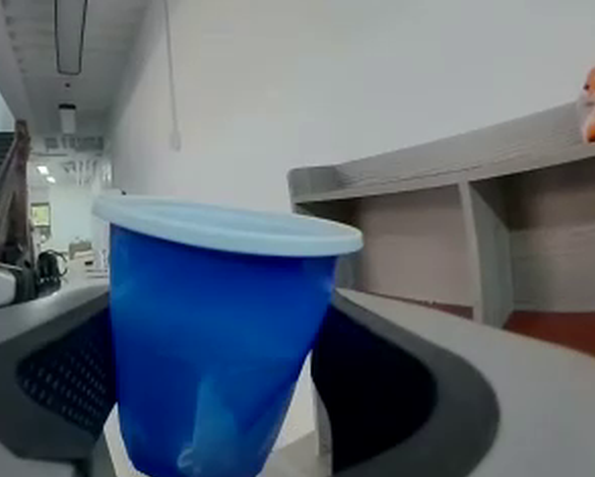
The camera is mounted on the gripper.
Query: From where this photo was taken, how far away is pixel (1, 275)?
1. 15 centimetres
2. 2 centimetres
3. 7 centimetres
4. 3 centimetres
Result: 1
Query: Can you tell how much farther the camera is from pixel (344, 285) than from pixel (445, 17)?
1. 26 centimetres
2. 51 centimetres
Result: 1
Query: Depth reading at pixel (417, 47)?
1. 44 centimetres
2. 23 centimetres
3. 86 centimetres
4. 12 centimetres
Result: 1
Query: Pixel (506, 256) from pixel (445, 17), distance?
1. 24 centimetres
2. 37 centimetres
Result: 2
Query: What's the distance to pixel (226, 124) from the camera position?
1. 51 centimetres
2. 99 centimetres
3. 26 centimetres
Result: 2
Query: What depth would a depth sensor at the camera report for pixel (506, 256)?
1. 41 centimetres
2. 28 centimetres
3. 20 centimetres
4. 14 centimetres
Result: 1
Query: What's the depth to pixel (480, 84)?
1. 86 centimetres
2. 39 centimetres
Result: 2
